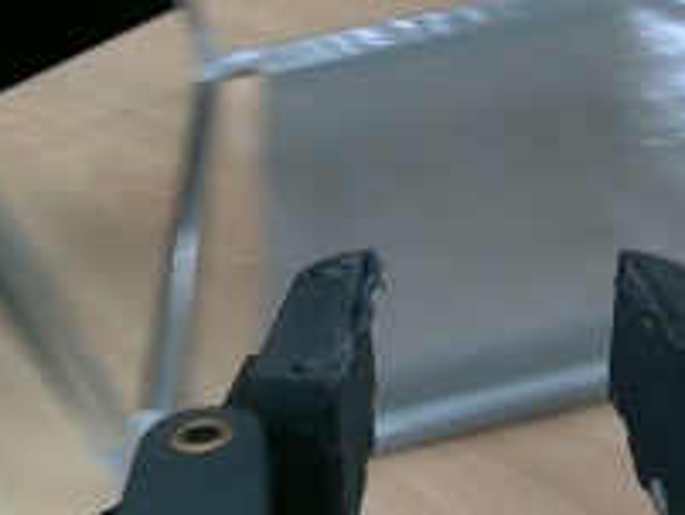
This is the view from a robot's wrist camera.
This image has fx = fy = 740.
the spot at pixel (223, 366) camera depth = 23.9 cm
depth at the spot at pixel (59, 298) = 28.7 cm
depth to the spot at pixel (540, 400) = 19.7 cm
